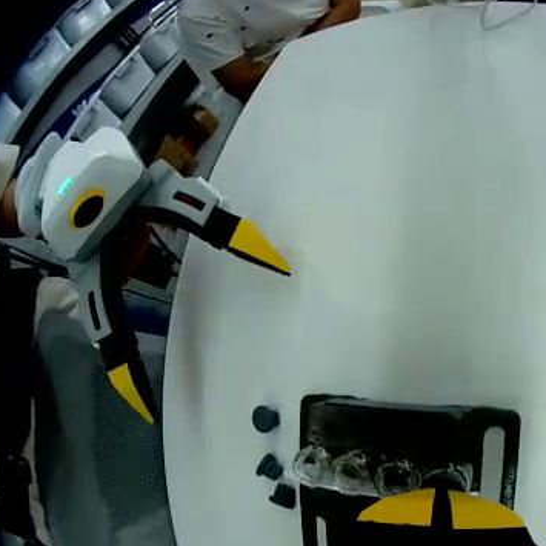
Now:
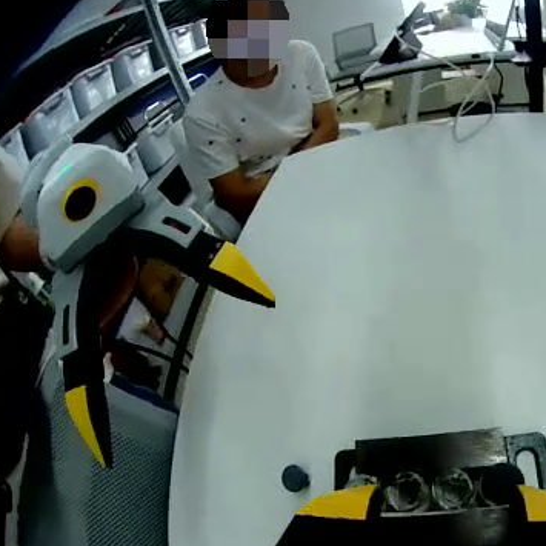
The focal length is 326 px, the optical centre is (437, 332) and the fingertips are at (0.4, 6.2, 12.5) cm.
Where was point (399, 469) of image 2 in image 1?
[349, 449]
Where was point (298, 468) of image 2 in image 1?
[268, 409]
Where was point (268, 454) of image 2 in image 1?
[244, 392]
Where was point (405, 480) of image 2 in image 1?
[351, 464]
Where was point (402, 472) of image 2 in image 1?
[350, 455]
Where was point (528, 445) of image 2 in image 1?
[499, 421]
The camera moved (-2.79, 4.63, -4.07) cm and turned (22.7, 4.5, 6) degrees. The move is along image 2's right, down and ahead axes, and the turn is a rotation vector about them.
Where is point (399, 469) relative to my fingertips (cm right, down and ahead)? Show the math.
Match in image 1: (349, 449)
Lens distortion: small
With the camera's turn undone = (349, 449) rotated by (-22.7, -4.5, -6) degrees = (316, 651)
Disparity in y = 651 − 469 = 182 px
Pixels from centre = 651 − 332 = 319 px
Depth = (focal length × move down − pixels from centre × move ahead) / disparity = (326 × 4.63 − 319 × (-4.07)) / 182 = (1509.38 − (-1298.33)) / 182 = 2807.71 / 182 = 15.4 cm
Right of the camera ≈ -1.9 cm
Down from the camera ≈ 6.9 cm
Offset = (right, down, depth) − fingertips = (-1.9, 6.9, 15.4) − (0.4, 6.2, 12.5) = (-2.3, 0.7, 2.9) cm
Would closing now pinch that exact spot? no
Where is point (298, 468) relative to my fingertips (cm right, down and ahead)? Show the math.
Match in image 1: (268, 409)
Lens distortion: noticeable, but triangulation still works here
With the camera's turn undone = (268, 409) rotated by (-22.7, -4.5, -6) degrees = (210, 604)
Disparity in y = 604 − 468 = 136 px
Pixels from centre = 604 − 332 = 272 px
Depth = (focal length × move down − pixels from centre × move ahead) / disparity = (326 × 4.63 − 272 × (-4.07)) / 136 = (1509.38 − (-1107.04)) / 136 = 2616.42 / 136 = 19.2 cm
Right of the camera ≈ -9.4 cm
Down from the camera ≈ 9.2 cm
Offset = (right, down, depth) − fingertips = (-9.4, 9.2, 19.2) − (0.4, 6.2, 12.5) = (-9.8, 3.0, 6.7) cm
Would closing now pinch that exact spot? no
